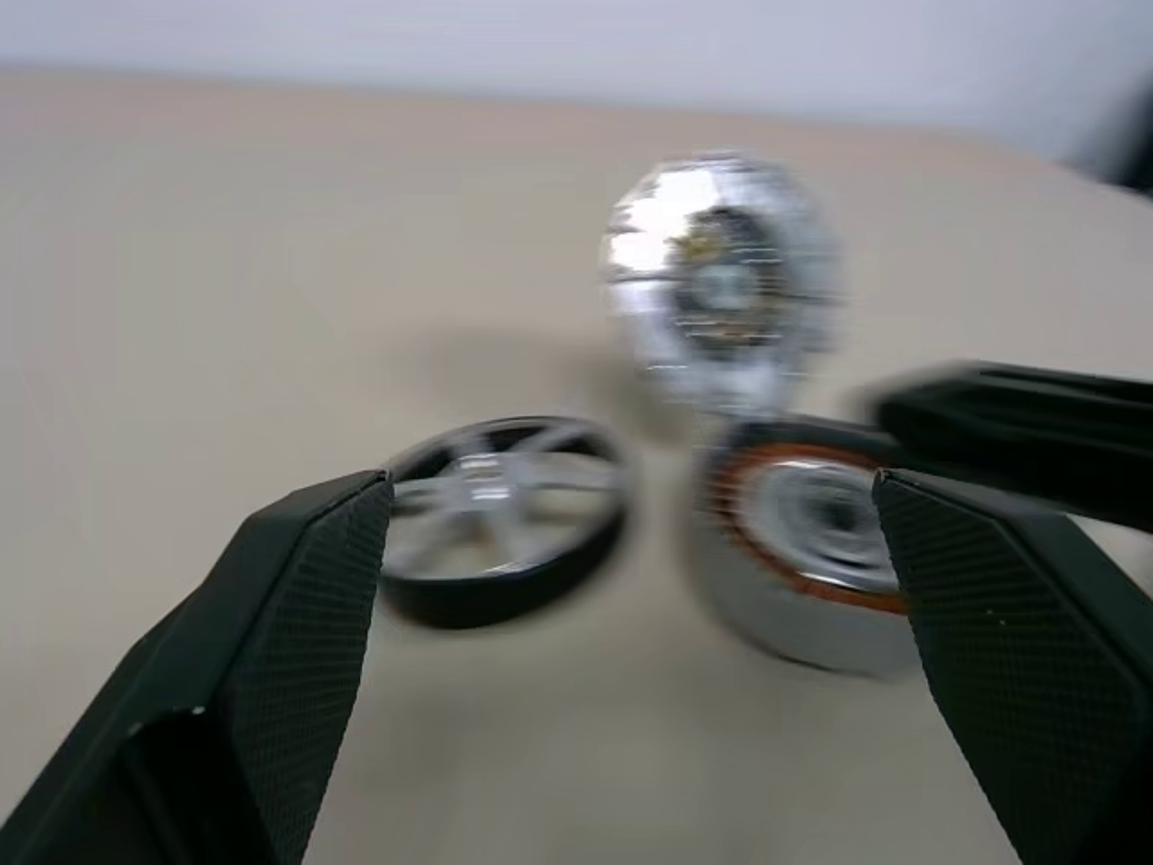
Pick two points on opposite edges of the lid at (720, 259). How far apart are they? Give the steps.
Real span ≈ 8.8 cm
Edges: (694, 404), (740, 155)
Apparent span = √((740 − 694)² + (404 − 155)²) = 253 px
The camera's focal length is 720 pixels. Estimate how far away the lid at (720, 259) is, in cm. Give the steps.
Distance from the camera = focal length × real span / apparent span = 720 × 8.8 / 253 = 25.0 cm
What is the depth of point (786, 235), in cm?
25.3
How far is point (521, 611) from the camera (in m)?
0.192
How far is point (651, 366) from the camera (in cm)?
23.0
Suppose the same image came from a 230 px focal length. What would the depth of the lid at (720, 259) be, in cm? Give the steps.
Distance from the camera = focal length × real span / apparent span = 230 × 8.8 / 253 = 8.0 cm
